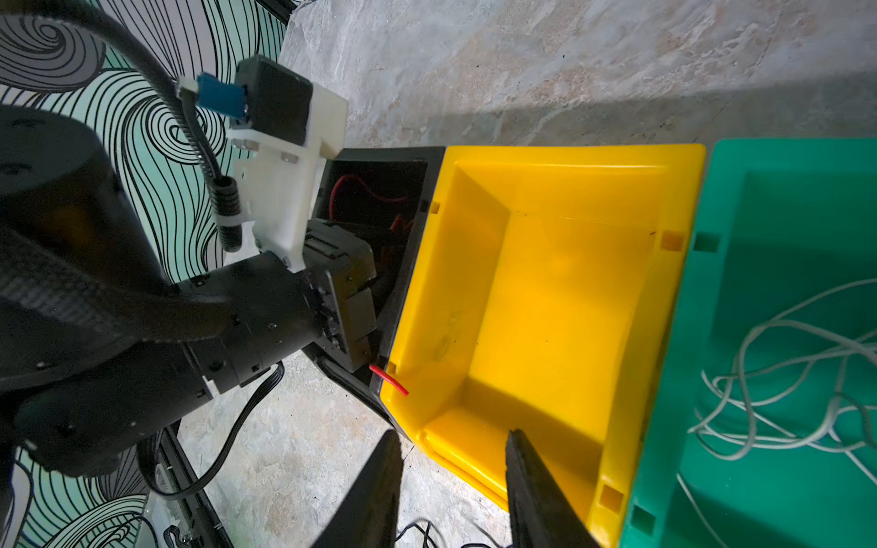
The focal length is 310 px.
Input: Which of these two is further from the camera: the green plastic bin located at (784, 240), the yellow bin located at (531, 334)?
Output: yellow bin
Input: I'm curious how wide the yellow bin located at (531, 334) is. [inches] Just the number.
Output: 4.6
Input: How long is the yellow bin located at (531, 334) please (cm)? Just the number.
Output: 18.0
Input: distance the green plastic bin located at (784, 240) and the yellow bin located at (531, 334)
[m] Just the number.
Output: 0.130
